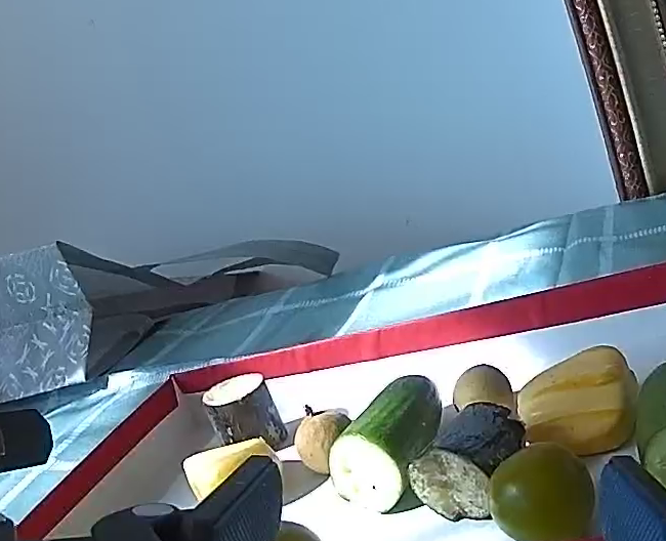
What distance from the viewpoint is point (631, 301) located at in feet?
1.15

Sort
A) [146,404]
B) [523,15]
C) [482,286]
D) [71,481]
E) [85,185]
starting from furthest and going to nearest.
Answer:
[85,185] > [523,15] > [482,286] > [146,404] > [71,481]

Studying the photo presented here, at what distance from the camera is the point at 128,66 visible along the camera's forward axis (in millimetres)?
849

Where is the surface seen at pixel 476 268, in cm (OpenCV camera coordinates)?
(10.3, -0.1, 54.4)

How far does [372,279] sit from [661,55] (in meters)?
0.30

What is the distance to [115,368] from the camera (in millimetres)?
613

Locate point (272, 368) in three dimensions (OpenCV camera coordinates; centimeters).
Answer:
(-3.5, 5.5, 43.2)

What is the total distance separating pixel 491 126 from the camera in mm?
725

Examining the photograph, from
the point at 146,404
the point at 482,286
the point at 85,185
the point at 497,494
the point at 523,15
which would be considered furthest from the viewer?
the point at 85,185

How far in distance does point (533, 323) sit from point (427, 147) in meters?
0.41

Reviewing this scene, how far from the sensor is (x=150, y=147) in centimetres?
87.0

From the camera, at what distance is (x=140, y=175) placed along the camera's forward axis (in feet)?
2.91

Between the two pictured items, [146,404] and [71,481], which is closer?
[71,481]

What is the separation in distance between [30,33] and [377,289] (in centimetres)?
60.4

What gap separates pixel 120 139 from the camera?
0.88 metres

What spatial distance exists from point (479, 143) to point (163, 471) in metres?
0.47

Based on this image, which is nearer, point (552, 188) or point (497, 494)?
point (497, 494)

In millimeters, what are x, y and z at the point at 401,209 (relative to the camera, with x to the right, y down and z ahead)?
(69, -63, 786)

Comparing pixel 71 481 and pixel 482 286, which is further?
pixel 482 286

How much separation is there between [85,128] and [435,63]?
439 mm

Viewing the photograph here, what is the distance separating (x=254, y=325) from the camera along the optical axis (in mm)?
609

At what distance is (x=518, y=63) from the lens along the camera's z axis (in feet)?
2.28

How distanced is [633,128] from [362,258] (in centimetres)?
32.8
